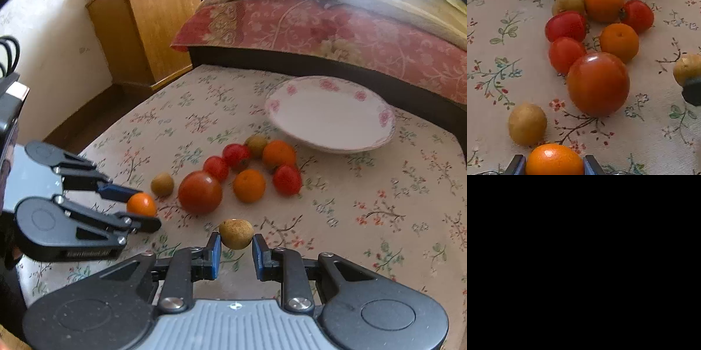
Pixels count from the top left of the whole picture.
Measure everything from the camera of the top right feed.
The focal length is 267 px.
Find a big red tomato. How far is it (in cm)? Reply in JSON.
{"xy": [598, 83], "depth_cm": 16.3}
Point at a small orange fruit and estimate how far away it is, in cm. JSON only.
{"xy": [554, 169], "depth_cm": 13.3}
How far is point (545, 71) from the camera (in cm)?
21.0
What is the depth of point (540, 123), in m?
0.17
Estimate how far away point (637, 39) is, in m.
0.20
